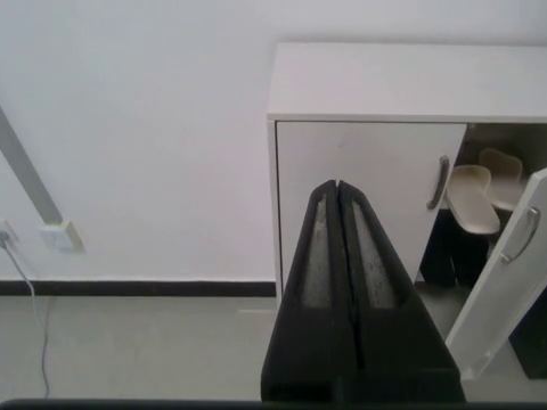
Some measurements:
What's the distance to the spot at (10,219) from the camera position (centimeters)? 99.3 cm
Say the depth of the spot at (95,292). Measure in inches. 46.0 in
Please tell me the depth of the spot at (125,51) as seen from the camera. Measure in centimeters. 69.9 cm
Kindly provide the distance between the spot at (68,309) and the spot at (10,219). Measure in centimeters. 32.7 cm
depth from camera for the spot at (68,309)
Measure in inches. 45.8 in
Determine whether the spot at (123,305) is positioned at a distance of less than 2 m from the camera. yes
